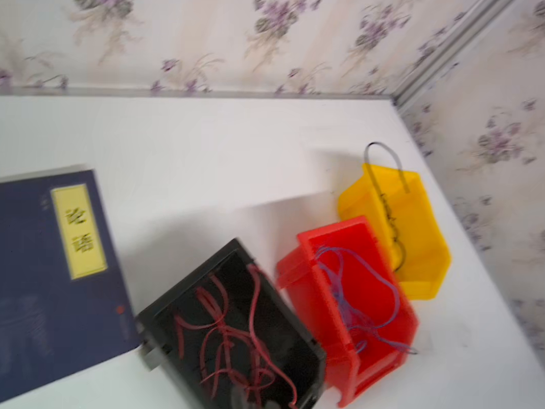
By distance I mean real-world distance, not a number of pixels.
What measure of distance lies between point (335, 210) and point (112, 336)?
0.36m

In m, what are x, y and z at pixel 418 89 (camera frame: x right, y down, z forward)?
(0.336, -0.248, 0.827)

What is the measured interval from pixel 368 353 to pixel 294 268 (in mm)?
149

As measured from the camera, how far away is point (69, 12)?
376 mm

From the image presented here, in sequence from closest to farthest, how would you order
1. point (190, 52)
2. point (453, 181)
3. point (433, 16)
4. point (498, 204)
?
point (190, 52), point (433, 16), point (498, 204), point (453, 181)

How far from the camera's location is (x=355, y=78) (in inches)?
28.98

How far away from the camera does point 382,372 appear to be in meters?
0.41

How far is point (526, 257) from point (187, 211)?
693 mm

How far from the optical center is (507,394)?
0.55 metres

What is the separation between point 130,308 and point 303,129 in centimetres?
39.8

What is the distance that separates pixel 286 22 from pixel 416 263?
39.5 cm

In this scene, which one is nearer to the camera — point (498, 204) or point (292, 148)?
point (292, 148)

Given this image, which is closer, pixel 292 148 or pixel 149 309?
pixel 149 309

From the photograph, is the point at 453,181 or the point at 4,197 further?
the point at 453,181

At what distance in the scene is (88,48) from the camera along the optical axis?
0.42m

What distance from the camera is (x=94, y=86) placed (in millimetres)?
457

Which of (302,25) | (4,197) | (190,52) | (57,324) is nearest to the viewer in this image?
(57,324)

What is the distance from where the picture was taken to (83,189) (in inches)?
14.02

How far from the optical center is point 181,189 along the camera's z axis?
0.43m

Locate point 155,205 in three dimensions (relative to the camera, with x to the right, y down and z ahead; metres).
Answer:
(-0.139, 0.002, 0.402)

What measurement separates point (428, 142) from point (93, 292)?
2.548 ft

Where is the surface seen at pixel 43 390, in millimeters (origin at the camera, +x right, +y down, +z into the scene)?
(-194, 147, 276)

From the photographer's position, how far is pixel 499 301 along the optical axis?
65.4 cm
